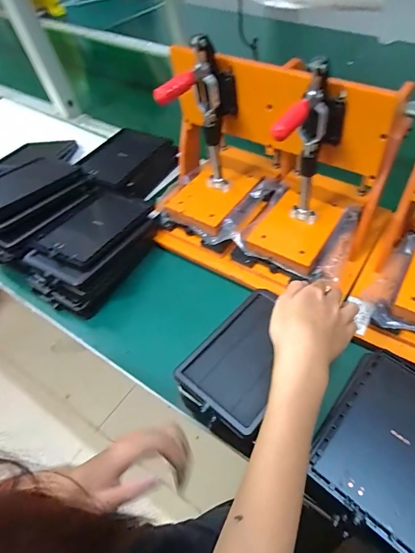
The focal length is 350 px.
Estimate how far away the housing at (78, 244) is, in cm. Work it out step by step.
Endpoints: (22, 262), (148, 205)
True size ≈ 22.1 cm
Size in pixels = sqrt((148 - 22)^2 + (262 - 205)^2) = 138 px
Depth = focal length * true size / size in pixels = 350 * 22.1 / 138 = 56.1 cm
